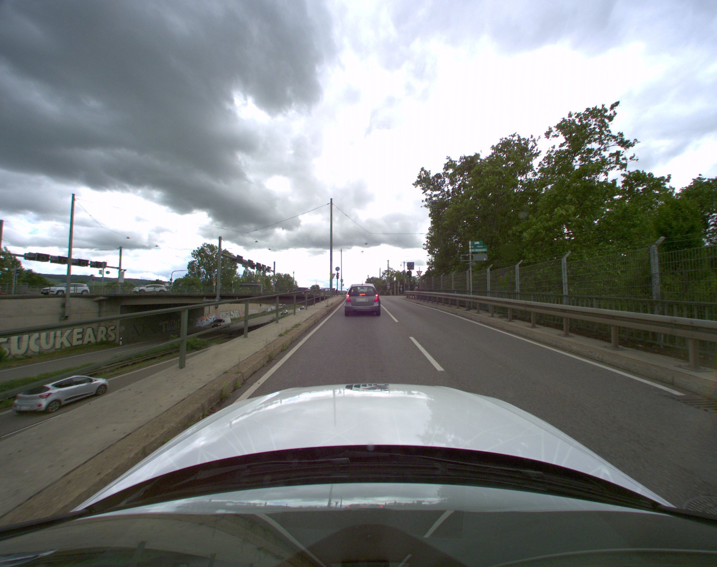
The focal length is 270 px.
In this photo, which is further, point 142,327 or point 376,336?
point 142,327

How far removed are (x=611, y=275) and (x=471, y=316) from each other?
17.5ft

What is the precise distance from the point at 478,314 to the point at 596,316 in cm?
557

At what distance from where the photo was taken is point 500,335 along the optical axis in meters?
7.77

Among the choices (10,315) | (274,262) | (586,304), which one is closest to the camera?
(586,304)

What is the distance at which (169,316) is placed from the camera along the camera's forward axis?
157 feet

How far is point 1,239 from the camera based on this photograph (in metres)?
38.4

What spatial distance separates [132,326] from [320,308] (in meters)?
40.9

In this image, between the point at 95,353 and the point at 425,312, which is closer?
the point at 425,312

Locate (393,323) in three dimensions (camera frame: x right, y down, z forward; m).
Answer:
(1.12, 1.55, 10.08)

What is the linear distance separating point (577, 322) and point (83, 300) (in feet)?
157

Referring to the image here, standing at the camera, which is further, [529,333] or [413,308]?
[413,308]

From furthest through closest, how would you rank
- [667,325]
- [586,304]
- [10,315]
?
[10,315]
[586,304]
[667,325]

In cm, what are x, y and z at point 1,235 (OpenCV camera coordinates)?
(-5185, -659, 3843)

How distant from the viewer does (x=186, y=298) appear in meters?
37.8

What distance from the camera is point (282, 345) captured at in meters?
6.26

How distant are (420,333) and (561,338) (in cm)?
348

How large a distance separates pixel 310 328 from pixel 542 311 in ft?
23.4

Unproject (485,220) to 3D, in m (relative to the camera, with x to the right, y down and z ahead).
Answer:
(8.96, -4.42, 19.67)

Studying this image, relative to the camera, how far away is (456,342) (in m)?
6.93

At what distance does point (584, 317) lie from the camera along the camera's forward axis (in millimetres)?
6256

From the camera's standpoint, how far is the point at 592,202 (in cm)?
1336

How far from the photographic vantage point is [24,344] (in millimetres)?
27173
